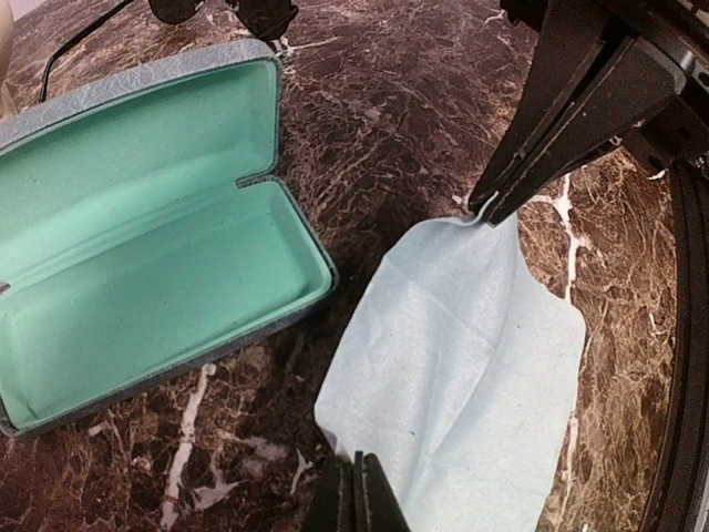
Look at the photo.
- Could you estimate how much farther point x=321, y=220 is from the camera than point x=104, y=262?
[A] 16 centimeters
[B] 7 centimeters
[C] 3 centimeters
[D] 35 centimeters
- C
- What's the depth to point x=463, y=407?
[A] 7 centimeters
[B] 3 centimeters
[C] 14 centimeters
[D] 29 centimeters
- C
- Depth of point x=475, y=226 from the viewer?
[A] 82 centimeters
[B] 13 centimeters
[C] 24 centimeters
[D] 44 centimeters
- B
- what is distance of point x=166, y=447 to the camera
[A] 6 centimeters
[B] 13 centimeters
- B
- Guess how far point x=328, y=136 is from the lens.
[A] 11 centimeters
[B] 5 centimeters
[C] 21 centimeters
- C
